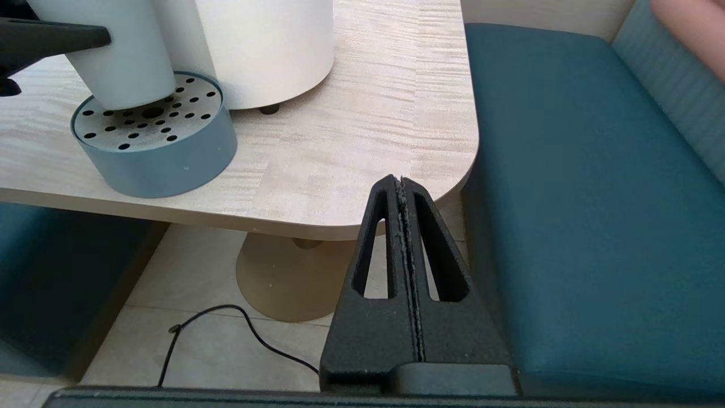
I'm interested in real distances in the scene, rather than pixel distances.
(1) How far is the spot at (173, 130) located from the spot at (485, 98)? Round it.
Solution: Around 85 cm
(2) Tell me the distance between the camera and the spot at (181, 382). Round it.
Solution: Around 89 cm
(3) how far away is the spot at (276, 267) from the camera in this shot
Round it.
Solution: Around 107 cm
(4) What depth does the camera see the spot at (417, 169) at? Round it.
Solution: Around 34 cm
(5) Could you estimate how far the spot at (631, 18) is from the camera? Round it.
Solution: Around 114 cm
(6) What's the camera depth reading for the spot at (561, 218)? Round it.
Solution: Around 71 cm
